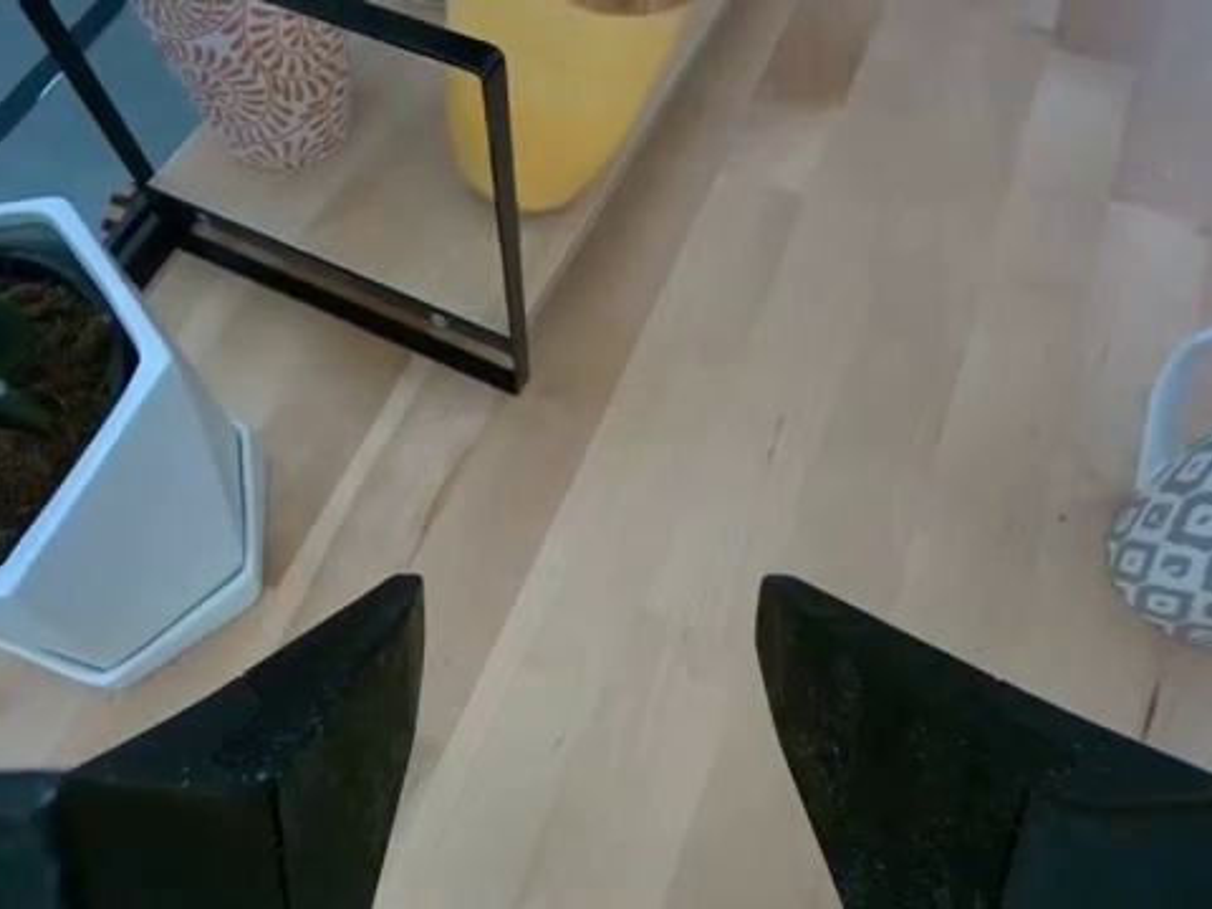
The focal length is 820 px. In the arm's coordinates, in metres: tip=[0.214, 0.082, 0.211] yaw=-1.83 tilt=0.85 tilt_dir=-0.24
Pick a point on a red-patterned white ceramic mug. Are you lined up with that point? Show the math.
Red-patterned white ceramic mug: pixel (256, 54)
Where the gripper would land if it went straight down: (559, 798)
Error right in the image ≈ -0.115 m
Error up in the image ≈ 0.263 m
Image right, in the arm's axes = (cos(yaw), sin(yaw)) = (cos(-1.83), sin(-1.83)) = (-0.256, -0.967)
Image up, in the arm's axes = (-sin(yaw), cos(yaw)) = (0.967, -0.256)
Move = error right * image right + error up * image up = -0.115 * (-0.256, -0.967) + 0.263 * (0.967, -0.256) = (0.284, 0.044) m
New position = tip + move = (0.214, 0.082) + (0.284, 0.044) = (0.498, 0.126) m
Distance to move = sqrt(0.284^2 + 0.044^2) = 0.287 m
Lined up (within 0.02 m)? 0.287 >= 0.02, so no
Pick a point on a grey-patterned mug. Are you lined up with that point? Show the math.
Grey-patterned mug: pixel (1208, 546)
Where the gripper would land if it went straight down: (559, 798)
Error right in the image ≈ 0.220 m
Error up in the image ≈ 0.070 m
Image right, in the arm's axes = (cos(yaw), sin(yaw)) = (cos(-1.83), sin(-1.83)) = (-0.256, -0.967)
Image up, in the arm's axes = (-sin(yaw), cos(yaw)) = (0.967, -0.256)
Move = error right * image right + error up * image up = 0.220 * (-0.256, -0.967) + 0.070 * (0.967, -0.256) = (0.011, -0.231) m
New position = tip + move = (0.214, 0.082) + (0.011, -0.231) = (0.225, -0.149) m
Distance to move = sqrt(0.011^2 + (-0.231)^2) = 0.231 m
Lined up (within 0.02 m)? 0.231 >= 0.02, so no
